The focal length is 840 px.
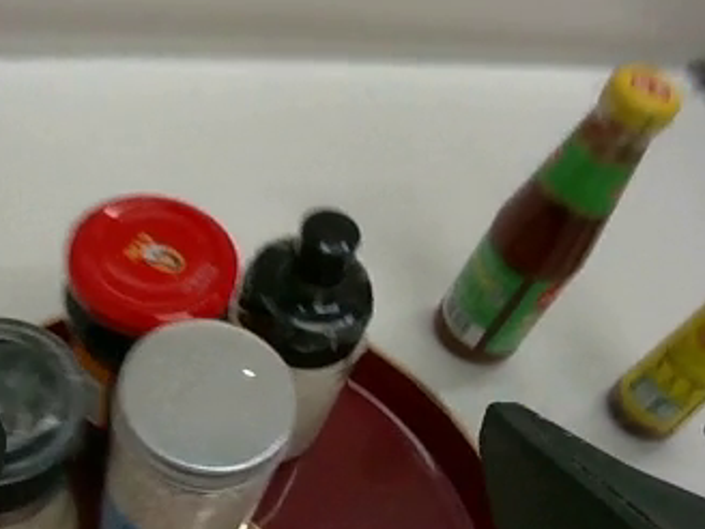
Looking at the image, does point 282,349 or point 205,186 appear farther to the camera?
point 205,186

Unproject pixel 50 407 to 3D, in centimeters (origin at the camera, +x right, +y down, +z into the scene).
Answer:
(-9.7, 4.6, 26.0)

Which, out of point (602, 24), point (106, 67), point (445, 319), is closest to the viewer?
point (445, 319)

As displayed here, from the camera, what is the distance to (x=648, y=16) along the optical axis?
774mm

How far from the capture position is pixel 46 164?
1.664 ft

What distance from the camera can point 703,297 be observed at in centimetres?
60.9

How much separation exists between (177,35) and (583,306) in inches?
13.75

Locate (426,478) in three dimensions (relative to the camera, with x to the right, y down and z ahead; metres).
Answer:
(0.038, 0.113, 0.440)

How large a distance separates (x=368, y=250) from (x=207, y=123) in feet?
0.470

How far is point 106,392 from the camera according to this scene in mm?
328

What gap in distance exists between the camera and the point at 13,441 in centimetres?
24.9

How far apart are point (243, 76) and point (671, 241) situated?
335mm

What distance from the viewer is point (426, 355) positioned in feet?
1.637

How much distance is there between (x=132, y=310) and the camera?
292 millimetres

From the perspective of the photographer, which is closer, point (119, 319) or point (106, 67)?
point (119, 319)

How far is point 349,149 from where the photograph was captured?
0.600m

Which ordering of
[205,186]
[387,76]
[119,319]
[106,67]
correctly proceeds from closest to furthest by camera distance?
[119,319] < [205,186] < [106,67] < [387,76]

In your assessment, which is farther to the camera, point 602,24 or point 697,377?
point 602,24

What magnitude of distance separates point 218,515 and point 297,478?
15.0 cm

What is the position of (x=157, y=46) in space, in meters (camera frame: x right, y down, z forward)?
(-0.144, -0.160, 0.617)

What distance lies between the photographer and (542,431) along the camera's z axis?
12.6 centimetres

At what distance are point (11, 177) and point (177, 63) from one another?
0.543 feet

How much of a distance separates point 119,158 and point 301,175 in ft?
0.397
